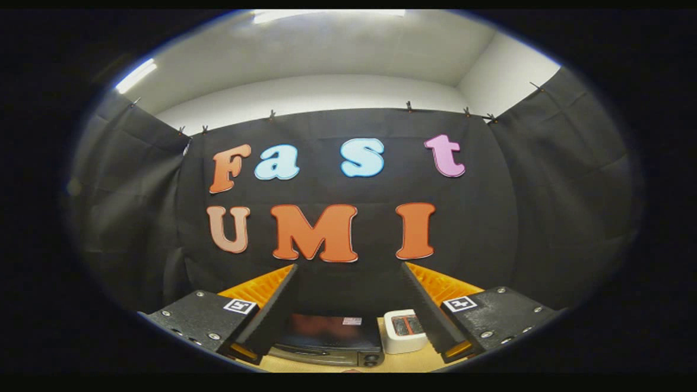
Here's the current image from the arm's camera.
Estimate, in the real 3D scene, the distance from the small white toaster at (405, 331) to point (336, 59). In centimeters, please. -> 246.3 centimeters
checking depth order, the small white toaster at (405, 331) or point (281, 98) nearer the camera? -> The small white toaster at (405, 331)
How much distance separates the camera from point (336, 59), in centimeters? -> 159.4 centimeters
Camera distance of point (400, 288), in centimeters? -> 73.0 centimeters
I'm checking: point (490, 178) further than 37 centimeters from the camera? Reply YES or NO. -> YES
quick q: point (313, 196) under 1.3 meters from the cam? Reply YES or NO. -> YES
